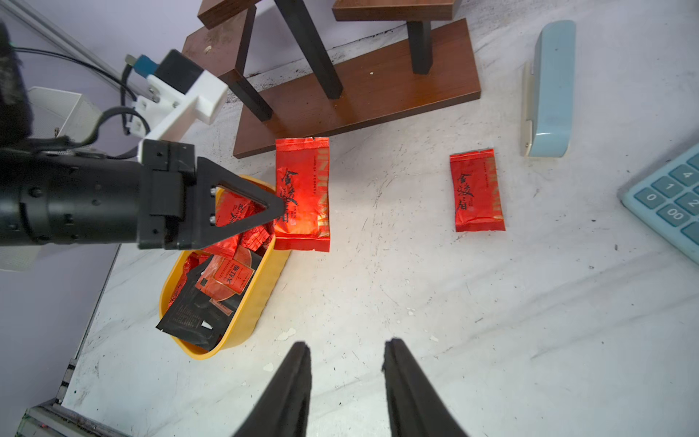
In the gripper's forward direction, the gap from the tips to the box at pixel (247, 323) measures 7.2 inches.
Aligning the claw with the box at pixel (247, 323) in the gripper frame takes 5.5 inches to the left and 7.8 inches down.
